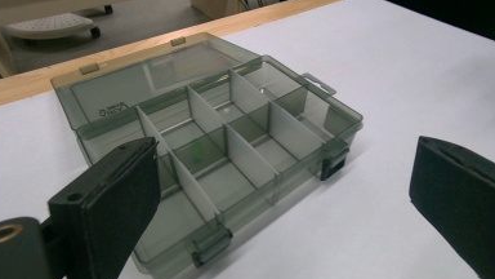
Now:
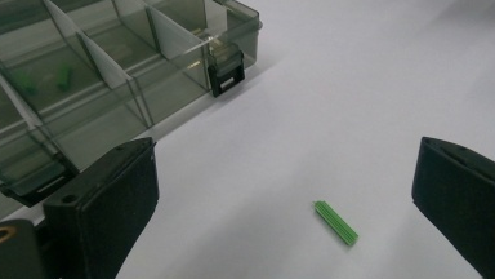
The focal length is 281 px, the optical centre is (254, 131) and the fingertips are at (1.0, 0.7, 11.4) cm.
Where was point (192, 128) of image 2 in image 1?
[306, 207]
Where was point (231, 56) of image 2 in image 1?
[341, 151]
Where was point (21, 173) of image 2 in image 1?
[206, 246]
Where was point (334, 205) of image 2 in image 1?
out of view
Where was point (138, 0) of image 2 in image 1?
[262, 95]
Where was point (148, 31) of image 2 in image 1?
[265, 118]
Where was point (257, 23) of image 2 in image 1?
[360, 125]
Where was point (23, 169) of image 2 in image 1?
[209, 243]
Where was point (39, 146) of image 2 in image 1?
[220, 227]
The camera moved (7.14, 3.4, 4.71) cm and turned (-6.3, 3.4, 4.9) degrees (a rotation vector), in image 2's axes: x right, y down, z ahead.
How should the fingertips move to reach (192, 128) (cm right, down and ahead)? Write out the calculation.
Same point in image 1: (306, 207)
Lens distortion: small
Corrected for the turn = (306, 207) rotated by (6.3, -3.4, -4.9) degrees = (293, 170)
Shift in x = 293 - 192 = 101 px
Pixels from centre = 293 - 254 = 39 px
Depth = (focal length · move right - pixels from centre · move ahead) / shift = (281 · 7.14 - 39 · 4.71) / 101 = (2006.34 - 183.69) / 101 = 1822.65 / 101 = 18.0 cm
Right of the camera = (x - centre x) · depth / focal length = (192 - 254) · 18.0 / 281 = -4.0 cm
Down from the camera = (y - centre y) · depth / focal length = (128 - 131) · 18.0 / 281 = -0.2 cm
Offset = (right, down, depth) - fingertips = (-4.0, -0.2, 18.0) - (1.0, 0.7, 11.4) = (-5.0, -0.9, 6.6) cm
If I closed now, would that point be between the fingertips? no
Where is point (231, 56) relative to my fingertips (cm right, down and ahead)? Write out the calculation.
Same point in image 1: (341, 151)
Lens distortion: small
Corrected for the turn = (341, 151) rotated by (6.3, -3.4, -4.9) degrees = (323, 113)
Shift in x = 323 - 231 = 92 px
Pixels from centre = 323 - 254 = 69 px
Depth = (focal length · move right - pixels from centre · move ahead) / shift = (281 · 7.14 - 69 · 4.71) / 92 = (2006.34 - 324.99) / 92 = 1681.35 / 92 = 18.3 cm
Right of the camera = (x - centre x) · depth / focal length = (231 - 254) · 18.3 / 281 = -1.5 cm
Down from the camera = (y - centre y) · depth / focal length = (56 - 131) · 18.3 / 281 = -4.9 cm
Offset = (right, down, depth) - fingertips = (-1.5, -4.9, 18.3) - (1.0, 0.7, 11.4) = (-2.5, -5.6, 6.9) cm
If I closed now, would that point be between the fingertips? no
